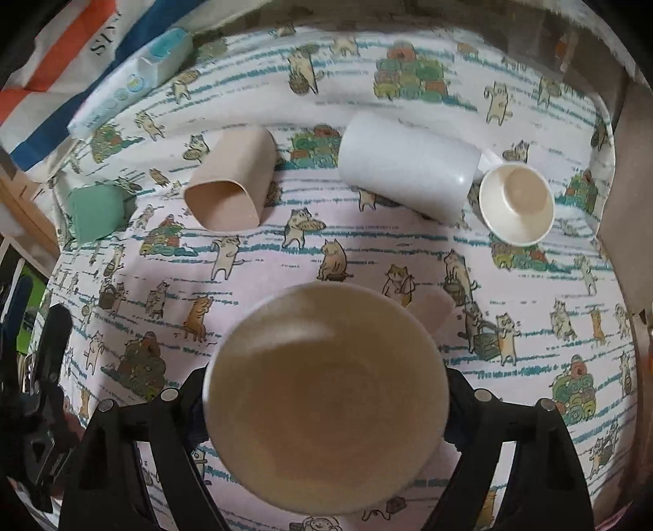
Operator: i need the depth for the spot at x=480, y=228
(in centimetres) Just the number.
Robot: 21.3
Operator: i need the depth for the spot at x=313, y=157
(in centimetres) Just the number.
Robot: 27.4
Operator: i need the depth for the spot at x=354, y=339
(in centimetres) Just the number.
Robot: 8.3
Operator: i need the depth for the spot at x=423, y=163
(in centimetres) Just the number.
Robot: 17.0
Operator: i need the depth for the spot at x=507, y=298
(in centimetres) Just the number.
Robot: 17.4
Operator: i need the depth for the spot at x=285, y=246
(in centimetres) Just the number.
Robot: 22.3
